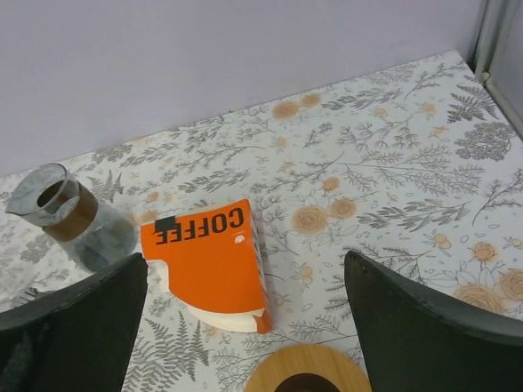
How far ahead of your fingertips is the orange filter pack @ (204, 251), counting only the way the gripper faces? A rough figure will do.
5 inches or so.
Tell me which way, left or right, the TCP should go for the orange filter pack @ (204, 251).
Confirmed: left.
